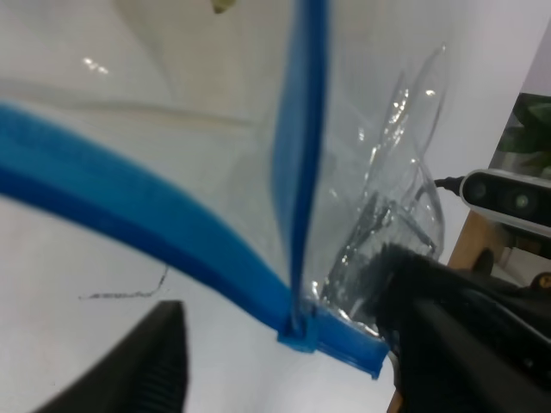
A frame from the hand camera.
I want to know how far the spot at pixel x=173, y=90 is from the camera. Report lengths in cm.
About 16.9 centimetres.
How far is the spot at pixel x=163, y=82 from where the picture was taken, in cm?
Close to 16.5 centimetres.
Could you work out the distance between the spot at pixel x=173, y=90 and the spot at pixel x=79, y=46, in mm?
They're about 33 millimetres apart.
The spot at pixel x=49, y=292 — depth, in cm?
15.5 centimetres from the camera.
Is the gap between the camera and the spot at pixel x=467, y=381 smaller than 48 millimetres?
Nope
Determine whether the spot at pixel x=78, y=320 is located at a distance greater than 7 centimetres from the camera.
Yep
